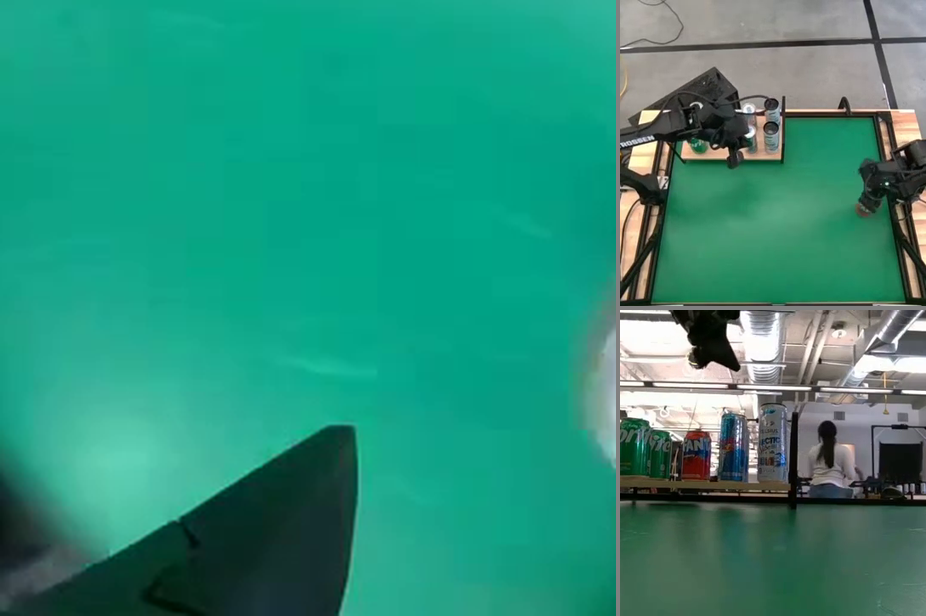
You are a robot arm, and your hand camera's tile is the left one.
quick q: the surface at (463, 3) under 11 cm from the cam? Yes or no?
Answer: no
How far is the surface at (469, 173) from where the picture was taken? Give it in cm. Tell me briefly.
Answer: 28.8 cm.
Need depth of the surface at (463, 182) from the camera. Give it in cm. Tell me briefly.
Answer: I'd say 29.0 cm.
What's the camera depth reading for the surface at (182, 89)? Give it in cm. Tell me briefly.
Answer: It's about 33.8 cm away.
